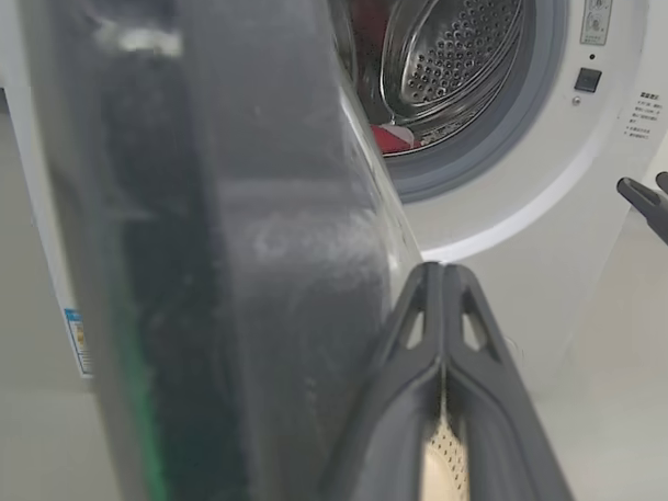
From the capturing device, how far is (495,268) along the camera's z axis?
555 mm

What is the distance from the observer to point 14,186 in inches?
38.14

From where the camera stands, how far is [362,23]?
2.455ft

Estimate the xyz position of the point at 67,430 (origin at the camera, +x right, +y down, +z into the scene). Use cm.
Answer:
(-27.9, 19.0, 66.4)

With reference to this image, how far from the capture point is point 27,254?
85.7 cm

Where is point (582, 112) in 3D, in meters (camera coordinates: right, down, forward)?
(0.225, -0.124, 0.452)

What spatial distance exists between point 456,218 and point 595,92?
0.598 feet

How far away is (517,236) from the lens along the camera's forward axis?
52.7 cm

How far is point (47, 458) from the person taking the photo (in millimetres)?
641

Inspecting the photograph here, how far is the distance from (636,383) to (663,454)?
4.51 inches

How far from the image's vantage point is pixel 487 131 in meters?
0.494

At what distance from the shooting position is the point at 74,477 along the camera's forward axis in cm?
62.7

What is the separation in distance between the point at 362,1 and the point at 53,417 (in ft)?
2.050

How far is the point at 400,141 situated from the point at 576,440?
1.467ft

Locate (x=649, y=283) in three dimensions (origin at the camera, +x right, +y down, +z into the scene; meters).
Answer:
(0.588, 0.070, 0.934)

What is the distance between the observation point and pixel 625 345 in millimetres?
811

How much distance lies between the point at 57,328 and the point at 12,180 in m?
0.351
